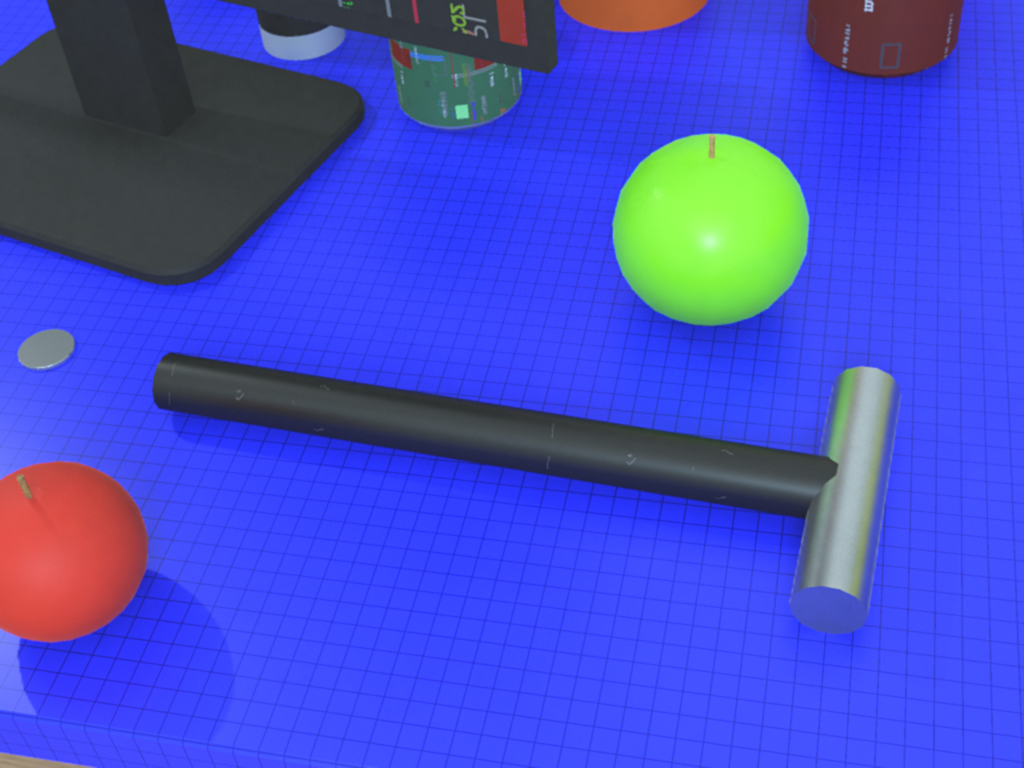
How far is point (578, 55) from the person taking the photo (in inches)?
31.01

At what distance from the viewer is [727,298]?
585 mm

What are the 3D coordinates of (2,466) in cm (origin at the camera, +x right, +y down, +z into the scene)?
(-21.2, 3.4, 59.9)

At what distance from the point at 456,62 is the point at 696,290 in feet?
0.673

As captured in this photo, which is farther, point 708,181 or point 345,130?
point 345,130

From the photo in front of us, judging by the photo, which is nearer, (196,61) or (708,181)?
(708,181)

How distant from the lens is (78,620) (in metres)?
0.504

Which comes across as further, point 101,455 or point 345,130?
point 345,130

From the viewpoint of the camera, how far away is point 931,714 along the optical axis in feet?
1.581

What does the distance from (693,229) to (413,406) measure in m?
0.132

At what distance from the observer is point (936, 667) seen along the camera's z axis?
49.5 cm

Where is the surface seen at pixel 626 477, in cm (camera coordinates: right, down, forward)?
(4.4, 3.6, 54.7)

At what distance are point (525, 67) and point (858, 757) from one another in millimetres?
296

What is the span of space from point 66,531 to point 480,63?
335mm

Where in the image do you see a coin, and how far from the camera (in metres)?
(46, 349), 0.646 metres

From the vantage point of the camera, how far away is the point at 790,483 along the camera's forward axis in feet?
1.735

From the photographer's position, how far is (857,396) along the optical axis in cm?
55.2

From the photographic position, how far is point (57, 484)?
507mm
